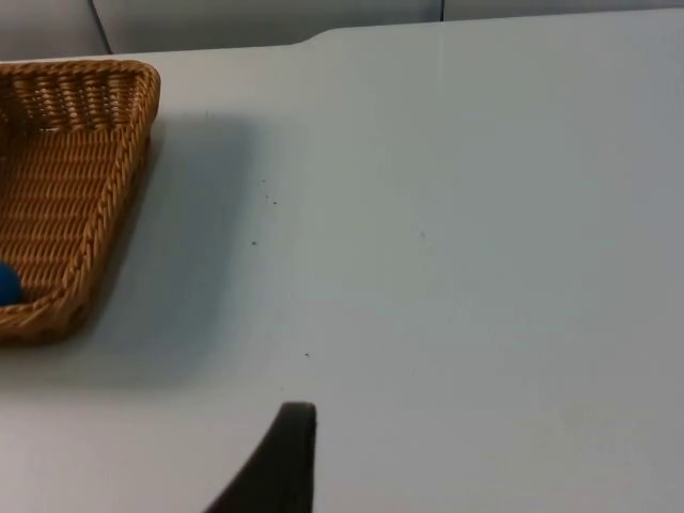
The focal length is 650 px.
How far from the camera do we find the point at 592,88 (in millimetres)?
628

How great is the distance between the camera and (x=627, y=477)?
377 mm

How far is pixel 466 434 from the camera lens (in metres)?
0.401

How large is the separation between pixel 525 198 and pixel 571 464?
230mm

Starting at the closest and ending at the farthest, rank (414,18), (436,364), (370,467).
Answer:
(370,467) → (436,364) → (414,18)

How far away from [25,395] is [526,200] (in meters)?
0.400

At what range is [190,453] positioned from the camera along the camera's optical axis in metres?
0.407

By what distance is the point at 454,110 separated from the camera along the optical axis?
2.033 feet

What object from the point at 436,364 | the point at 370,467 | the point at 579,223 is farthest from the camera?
the point at 579,223

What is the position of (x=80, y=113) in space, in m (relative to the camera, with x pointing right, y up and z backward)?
(-0.247, 0.153, -0.623)

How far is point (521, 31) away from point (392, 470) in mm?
518

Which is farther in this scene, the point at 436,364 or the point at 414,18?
the point at 414,18

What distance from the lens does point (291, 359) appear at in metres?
0.446

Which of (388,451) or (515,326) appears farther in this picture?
(515,326)

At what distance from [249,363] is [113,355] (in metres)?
0.098

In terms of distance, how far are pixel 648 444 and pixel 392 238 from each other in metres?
0.229

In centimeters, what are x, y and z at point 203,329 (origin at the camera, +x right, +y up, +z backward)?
(-9.9, -3.9, -46.9)

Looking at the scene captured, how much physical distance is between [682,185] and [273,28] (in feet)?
1.601

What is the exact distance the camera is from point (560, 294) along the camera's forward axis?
1.531 ft

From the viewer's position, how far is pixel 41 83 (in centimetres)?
60.7

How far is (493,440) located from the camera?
1.303 ft

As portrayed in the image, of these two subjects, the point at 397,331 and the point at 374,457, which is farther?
the point at 397,331

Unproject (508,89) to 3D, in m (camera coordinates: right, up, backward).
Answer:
(0.162, 0.181, -0.636)
